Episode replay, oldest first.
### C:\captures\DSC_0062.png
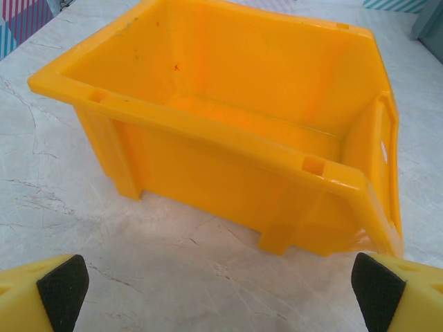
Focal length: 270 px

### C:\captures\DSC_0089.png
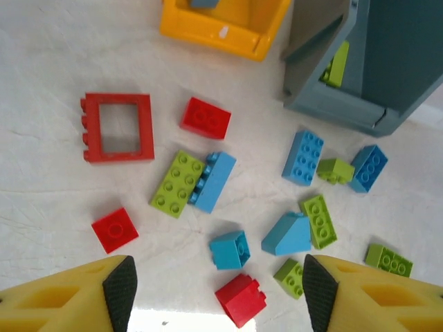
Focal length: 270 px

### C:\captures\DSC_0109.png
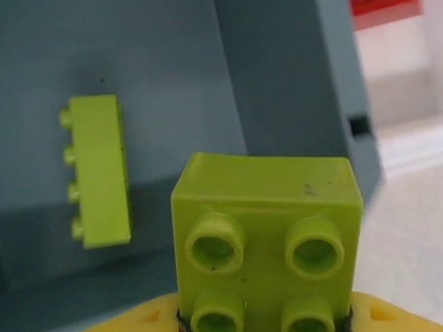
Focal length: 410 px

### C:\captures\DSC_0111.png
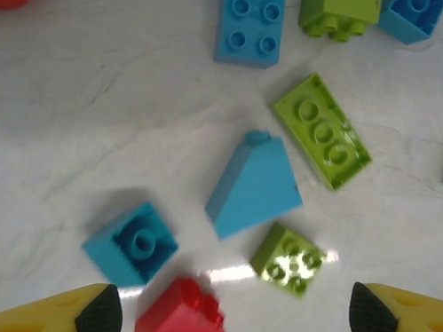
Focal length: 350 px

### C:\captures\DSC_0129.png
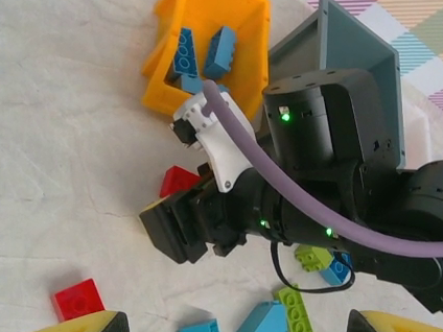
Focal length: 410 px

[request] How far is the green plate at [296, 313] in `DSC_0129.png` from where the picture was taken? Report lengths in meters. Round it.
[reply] 0.46 metres
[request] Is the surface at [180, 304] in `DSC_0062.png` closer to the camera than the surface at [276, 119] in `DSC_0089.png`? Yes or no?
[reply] yes
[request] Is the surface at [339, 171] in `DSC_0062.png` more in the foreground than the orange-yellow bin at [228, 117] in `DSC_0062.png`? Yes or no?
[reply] yes
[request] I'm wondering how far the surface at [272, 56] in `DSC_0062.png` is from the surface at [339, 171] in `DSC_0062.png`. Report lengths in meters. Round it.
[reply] 0.12 metres
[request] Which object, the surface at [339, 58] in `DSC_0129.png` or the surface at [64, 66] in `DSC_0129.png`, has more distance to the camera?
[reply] the surface at [339, 58] in `DSC_0129.png`
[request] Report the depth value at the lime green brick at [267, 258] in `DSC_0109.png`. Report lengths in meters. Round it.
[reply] 0.07 metres
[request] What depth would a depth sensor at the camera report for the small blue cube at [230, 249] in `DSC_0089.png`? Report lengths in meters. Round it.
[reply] 0.28 metres
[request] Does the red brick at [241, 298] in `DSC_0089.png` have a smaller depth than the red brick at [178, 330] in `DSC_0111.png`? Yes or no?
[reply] no
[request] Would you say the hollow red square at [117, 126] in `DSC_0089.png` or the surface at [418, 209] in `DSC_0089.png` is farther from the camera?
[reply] the surface at [418, 209] in `DSC_0089.png`
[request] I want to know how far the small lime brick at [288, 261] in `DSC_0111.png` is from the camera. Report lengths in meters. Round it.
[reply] 0.20 metres
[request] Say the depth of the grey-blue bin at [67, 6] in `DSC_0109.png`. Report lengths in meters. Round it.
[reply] 0.21 metres
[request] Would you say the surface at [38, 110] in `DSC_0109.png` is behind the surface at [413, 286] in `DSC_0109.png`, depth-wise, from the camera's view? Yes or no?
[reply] no
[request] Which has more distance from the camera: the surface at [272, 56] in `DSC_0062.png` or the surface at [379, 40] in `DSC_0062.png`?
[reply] the surface at [379, 40] in `DSC_0062.png`
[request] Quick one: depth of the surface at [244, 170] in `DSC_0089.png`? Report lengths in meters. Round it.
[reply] 0.32 metres
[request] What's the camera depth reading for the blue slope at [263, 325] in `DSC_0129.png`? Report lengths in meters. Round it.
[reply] 0.40 metres
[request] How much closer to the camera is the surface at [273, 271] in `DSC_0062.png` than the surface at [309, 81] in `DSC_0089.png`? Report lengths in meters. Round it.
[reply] 0.14 metres
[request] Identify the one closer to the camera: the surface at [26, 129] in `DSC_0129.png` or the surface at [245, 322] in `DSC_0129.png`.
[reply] the surface at [26, 129] in `DSC_0129.png`
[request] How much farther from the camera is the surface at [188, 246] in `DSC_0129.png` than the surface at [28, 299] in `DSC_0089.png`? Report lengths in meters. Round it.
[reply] 0.28 metres
